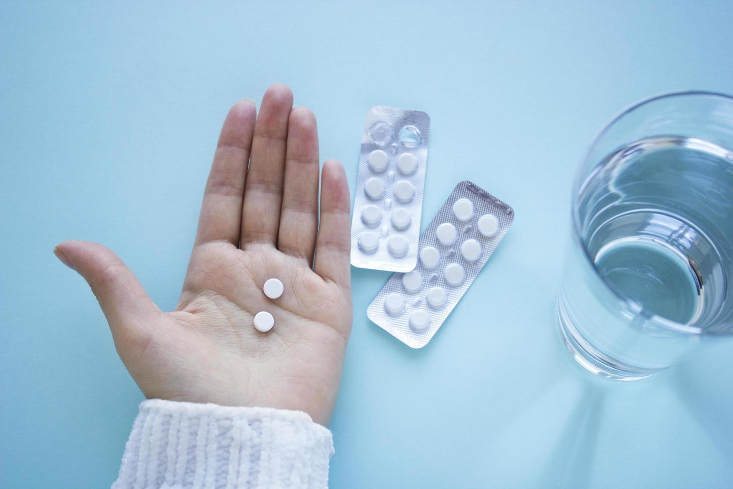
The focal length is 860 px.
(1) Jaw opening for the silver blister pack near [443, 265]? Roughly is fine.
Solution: approx. 0.03 m
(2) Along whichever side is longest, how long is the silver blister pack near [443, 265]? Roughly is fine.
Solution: approx. 0.09 m
